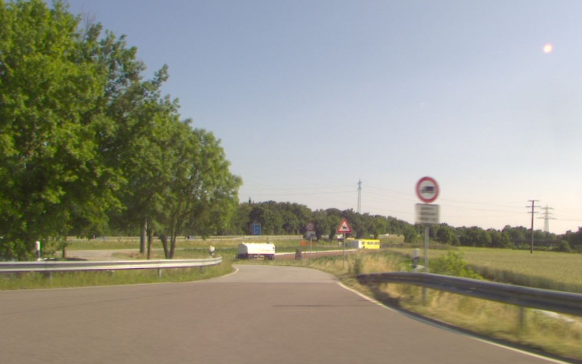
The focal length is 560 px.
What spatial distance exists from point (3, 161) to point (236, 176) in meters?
18.9

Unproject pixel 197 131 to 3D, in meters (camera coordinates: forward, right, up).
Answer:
(37.59, -6.08, 3.10)

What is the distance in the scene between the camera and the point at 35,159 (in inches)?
788

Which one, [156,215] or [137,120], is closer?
[137,120]

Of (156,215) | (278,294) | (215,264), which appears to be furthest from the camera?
(156,215)

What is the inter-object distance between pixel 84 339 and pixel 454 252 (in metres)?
16.2

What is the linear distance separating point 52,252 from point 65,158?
11.3 feet

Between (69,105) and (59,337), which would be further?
(69,105)

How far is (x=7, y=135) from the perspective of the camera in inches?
683

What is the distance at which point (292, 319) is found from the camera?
10.1 m

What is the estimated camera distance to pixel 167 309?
37.6ft

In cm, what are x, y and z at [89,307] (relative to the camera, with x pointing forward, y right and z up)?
(1186, -421, -254)

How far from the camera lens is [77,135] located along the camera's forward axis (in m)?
19.6

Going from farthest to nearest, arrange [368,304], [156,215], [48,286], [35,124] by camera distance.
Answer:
1. [156,215]
2. [35,124]
3. [48,286]
4. [368,304]

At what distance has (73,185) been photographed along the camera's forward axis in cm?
2109

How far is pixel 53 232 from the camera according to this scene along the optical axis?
832 inches

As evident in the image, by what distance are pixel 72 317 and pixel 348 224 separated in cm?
2081

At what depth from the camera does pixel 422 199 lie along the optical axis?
41.6ft

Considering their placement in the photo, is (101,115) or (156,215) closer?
(101,115)

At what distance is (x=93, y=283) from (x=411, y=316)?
11344 mm

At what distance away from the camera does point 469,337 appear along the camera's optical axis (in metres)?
8.38

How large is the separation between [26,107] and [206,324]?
11413 millimetres

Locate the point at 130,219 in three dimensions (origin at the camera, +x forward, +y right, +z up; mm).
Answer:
(37919, -10627, -2469)
